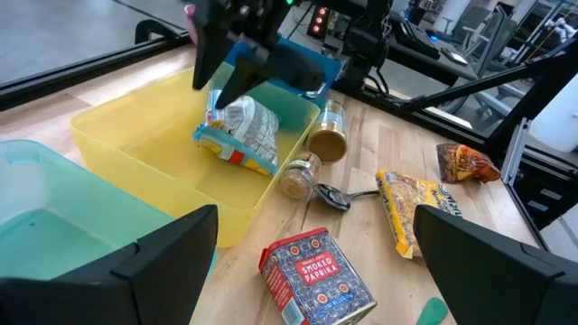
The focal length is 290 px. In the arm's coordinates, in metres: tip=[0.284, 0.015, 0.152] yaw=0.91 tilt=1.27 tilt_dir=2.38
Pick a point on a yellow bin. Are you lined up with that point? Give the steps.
Yellow bin: at (133, 132)
Spot straight below the gripper: below the picture
Offset right in the picture ≈ -0.161 m
Offset up in the picture ≈ 0.225 m
Picture right, in the arm's axes = (cos(yaw), sin(yaw)) = (cos(0.91), sin(0.91)) = (0.614, 0.790)
Picture up, in the arm's axes = (-sin(yaw), cos(yaw)) = (-0.790, 0.614)
Move = offset right * picture right + offset up * picture up = -0.161 * (0.614, 0.790) + 0.225 * (-0.790, 0.614) = (-0.277, 0.011) m
Goal = tip + move = (0.284, 0.015) + (-0.277, 0.011) = (0.007, 0.026) m
Distance to move = sqrt((-0.277)^2 + 0.011^2) = 0.277 m
Lined up (within 0.02 m)? 0.277 >= 0.02, so no
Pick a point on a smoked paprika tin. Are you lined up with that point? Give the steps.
Smoked paprika tin: at (321, 296)
Spot straight below the gripper: below the picture
Offset right in the picture ≈ 0.054 m
Offset up in the picture ≈ 0.040 m
Picture right, in the arm's axes = (cos(yaw), sin(yaw)) = (cos(0.91), sin(0.91)) = (0.614, 0.790)
Picture up, in the arm's axes = (-sin(yaw), cos(yaw)) = (-0.790, 0.614)
Move = offset right * picture right + offset up * picture up = 0.054 * (0.614, 0.790) + 0.040 * (-0.790, 0.614) = (0.002, 0.067) m
Goal = tip + move = (0.284, 0.015) + (0.002, 0.067) = (0.286, 0.082) m
Distance to move = sqrt(0.002^2 + 0.067^2) = 0.067 m
Lined up (within 0.02 m)? 0.067 >= 0.02, so no
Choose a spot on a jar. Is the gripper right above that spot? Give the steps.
Jar: at (300, 176)
Spot straight below the gripper: below the picture
Offset right in the picture ≈ 0.042 m
Offset up in the picture ≈ 0.189 m
Picture right, in the arm's axes = (cos(yaw), sin(yaw)) = (cos(0.91), sin(0.91)) = (0.614, 0.790)
Picture up, in the arm's axes = (-sin(yaw), cos(yaw)) = (-0.790, 0.614)
Move = offset right * picture right + offset up * picture up = 0.042 * (0.614, 0.790) + 0.189 * (-0.790, 0.614) = (-0.124, 0.149) m
Goal = tip + move = (0.284, 0.015) + (-0.124, 0.149) = (0.160, 0.164) m
Distance to move = sqrt((-0.124)^2 + 0.149^2) = 0.194 m
Lined up (within 0.02 m)? 0.194 >= 0.02, so no
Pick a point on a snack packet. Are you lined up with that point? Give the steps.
Snack packet: at (237, 130)
Spot straight below the gripper: below the picture
Offset right in the picture ≈ -0.041 m
Offset up in the picture ≈ 0.224 m
Picture right, in the arm's axes = (cos(yaw), sin(yaw)) = (cos(0.91), sin(0.91)) = (0.614, 0.790)
Picture up, in the arm's axes = (-sin(yaw), cos(yaw)) = (-0.790, 0.614)
Move = offset right * picture right + offset up * picture up = -0.041 * (0.614, 0.790) + 0.224 * (-0.790, 0.614) = (-0.202, 0.105) m
Goal = tip + move = (0.284, 0.015) + (-0.202, 0.105) = (0.082, 0.120) m
Distance to move = sqrt((-0.202)^2 + 0.105^2) = 0.228 m
Lined up (within 0.02 m)? 0.228 >= 0.02, so no
